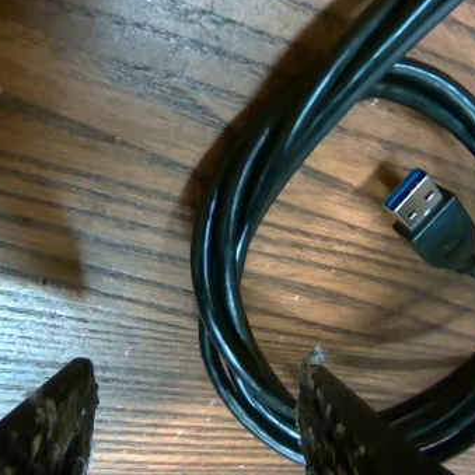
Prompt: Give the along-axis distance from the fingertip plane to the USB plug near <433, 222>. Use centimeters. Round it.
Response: 3 cm

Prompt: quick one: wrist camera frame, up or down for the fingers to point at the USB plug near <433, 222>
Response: up

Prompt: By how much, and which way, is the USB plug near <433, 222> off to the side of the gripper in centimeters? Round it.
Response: 6 cm right

